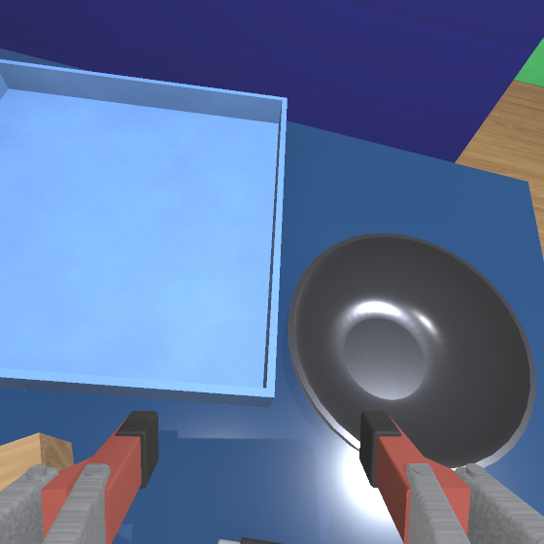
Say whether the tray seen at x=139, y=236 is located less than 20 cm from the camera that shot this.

No

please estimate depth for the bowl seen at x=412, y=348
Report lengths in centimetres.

Roughly 23.5 cm.

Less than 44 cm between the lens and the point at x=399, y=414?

Yes

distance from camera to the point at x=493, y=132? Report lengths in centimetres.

Somewhere near 167.8 cm.

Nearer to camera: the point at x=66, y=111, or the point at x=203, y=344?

That's the point at x=203, y=344.

